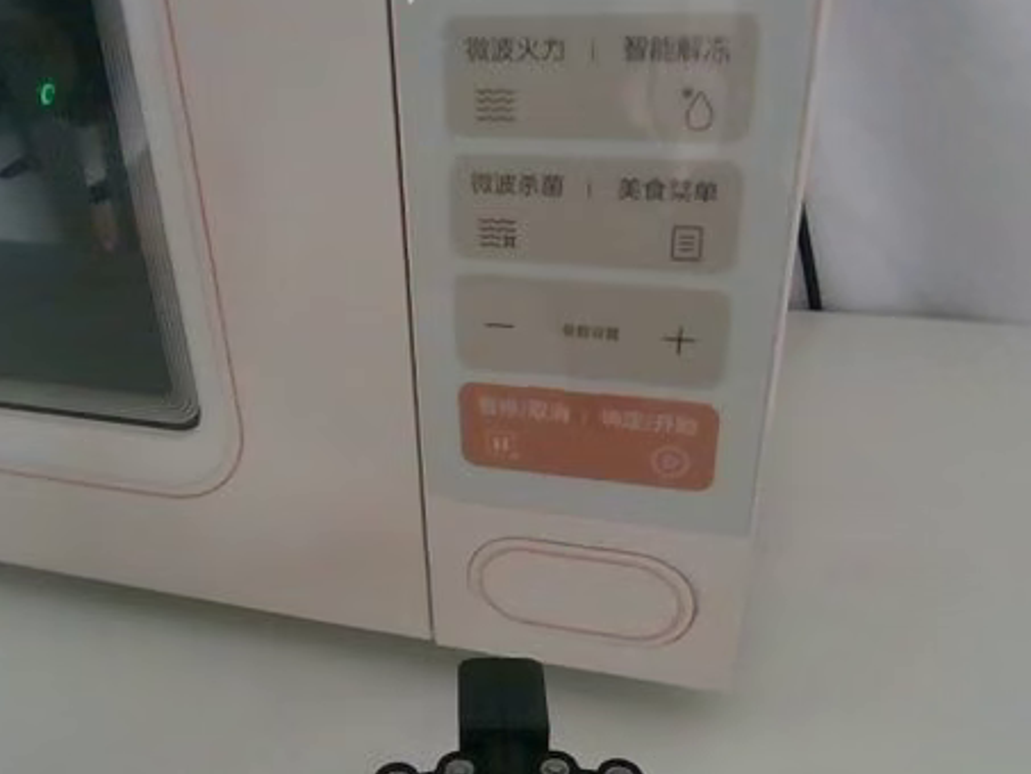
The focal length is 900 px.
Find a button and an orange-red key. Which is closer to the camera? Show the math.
Button: pixel (590, 586), depth ≈ 22.3 cm
Orange-red key: pixel (590, 433), depth ≈ 20.3 cm
Compare the depths: 20.3 < 22.3
Closer to the camera: orange-red key
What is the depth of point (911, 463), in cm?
34.4
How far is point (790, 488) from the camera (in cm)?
33.3
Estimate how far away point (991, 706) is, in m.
0.24
